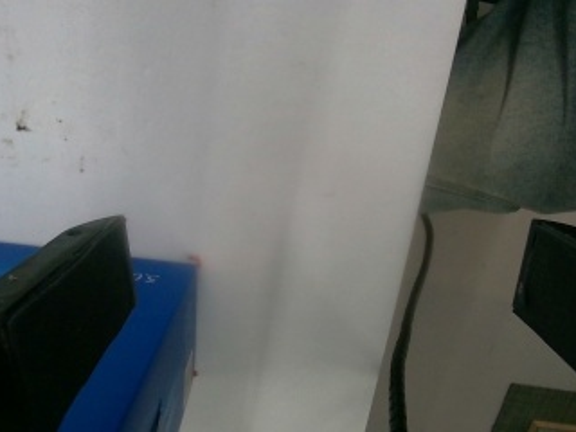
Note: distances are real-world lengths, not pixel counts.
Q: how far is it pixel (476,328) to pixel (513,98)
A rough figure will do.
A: ~83 cm
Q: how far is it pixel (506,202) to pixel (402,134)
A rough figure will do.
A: ~22 cm
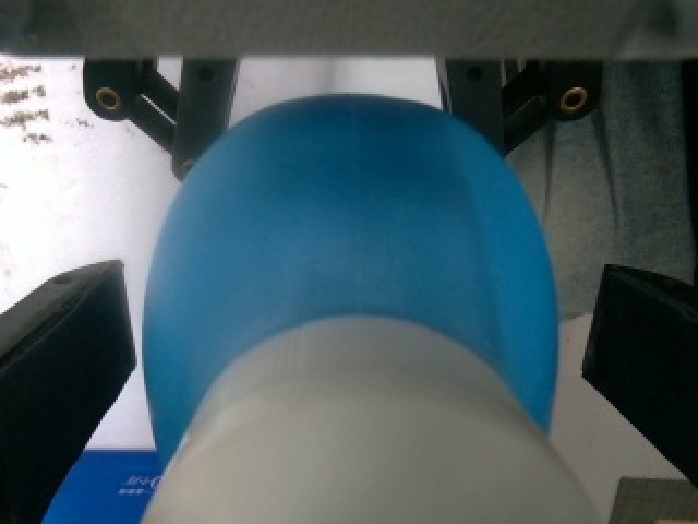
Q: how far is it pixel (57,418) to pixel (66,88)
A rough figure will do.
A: ~21 cm
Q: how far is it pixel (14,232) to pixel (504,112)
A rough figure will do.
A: ~27 cm
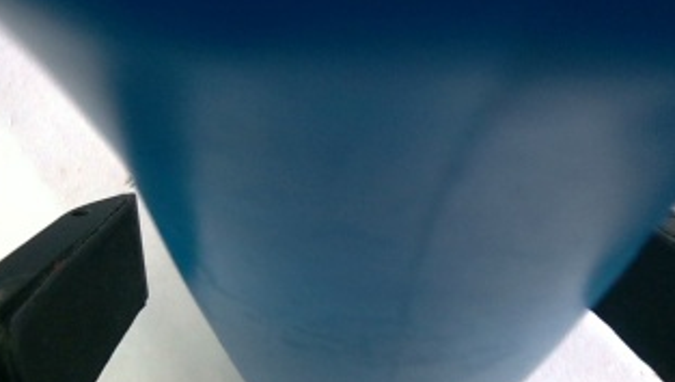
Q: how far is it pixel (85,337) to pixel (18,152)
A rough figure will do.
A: ~17 cm
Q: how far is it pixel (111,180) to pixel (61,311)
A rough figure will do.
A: ~14 cm
